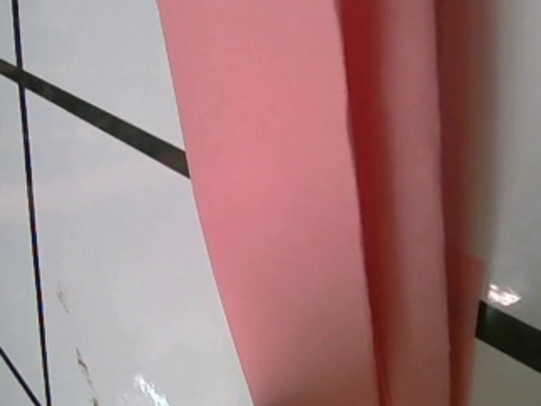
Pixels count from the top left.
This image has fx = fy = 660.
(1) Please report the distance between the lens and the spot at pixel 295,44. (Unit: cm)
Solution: 7.3 centimeters
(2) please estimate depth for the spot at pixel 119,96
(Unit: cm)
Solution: 11.5 centimeters
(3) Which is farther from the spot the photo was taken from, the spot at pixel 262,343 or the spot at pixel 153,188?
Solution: the spot at pixel 153,188
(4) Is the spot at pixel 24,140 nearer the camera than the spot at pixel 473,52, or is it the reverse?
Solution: the spot at pixel 473,52
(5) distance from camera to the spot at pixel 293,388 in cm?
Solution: 8.8 centimeters
